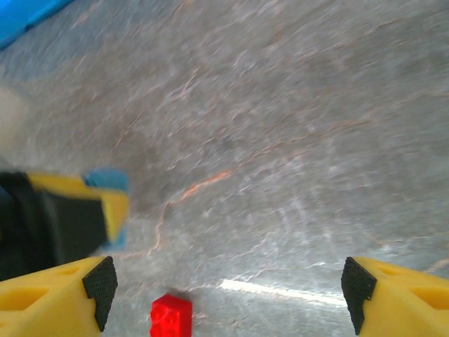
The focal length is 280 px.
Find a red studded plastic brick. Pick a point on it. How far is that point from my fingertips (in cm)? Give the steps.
Where the fingertips would meet: pixel (228, 269), depth ≈ 9.3 cm
Red studded plastic brick: pixel (170, 316), depth ≈ 23.3 cm
Forward = object depth - fingertip depth = 23.3 - 9.3 = 14.0 cm
Right of the fingertips ≈ -4.9 cm
Down from the fingertips ≈ 9.3 cm
Total distance = sqrt(forward^2 + right^2 + down^2) = sqrt(14.0^2 + (-4.9)^2 + 9.3^2) = 17.5 cm
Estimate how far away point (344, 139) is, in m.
0.18
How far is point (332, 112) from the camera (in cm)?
18.9
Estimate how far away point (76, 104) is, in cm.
33.3
